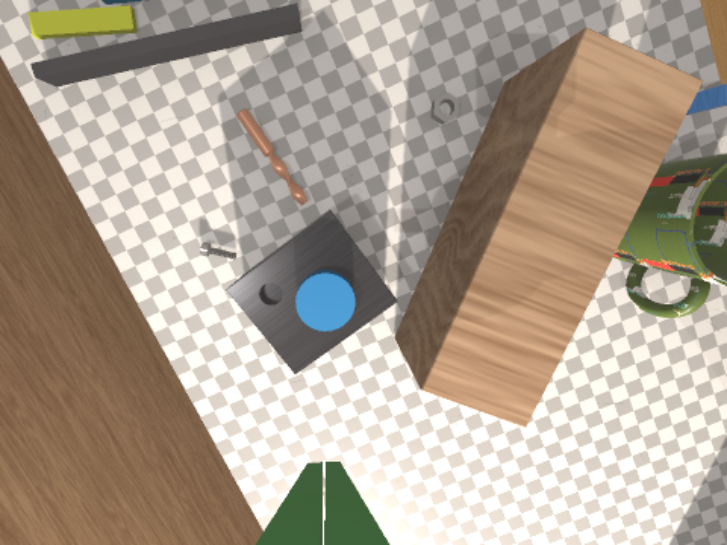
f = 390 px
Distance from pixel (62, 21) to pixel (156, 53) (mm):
78
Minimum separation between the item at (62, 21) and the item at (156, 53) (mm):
15
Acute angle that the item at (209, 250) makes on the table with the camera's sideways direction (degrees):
14
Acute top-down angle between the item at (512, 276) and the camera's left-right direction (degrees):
68
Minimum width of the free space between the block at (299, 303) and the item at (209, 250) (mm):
14
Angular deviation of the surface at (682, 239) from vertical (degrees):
1
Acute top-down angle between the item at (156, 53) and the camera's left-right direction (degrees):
11
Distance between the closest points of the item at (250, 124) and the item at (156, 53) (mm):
47
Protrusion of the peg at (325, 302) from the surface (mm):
15
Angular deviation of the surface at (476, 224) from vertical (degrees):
0
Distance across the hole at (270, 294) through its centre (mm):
16
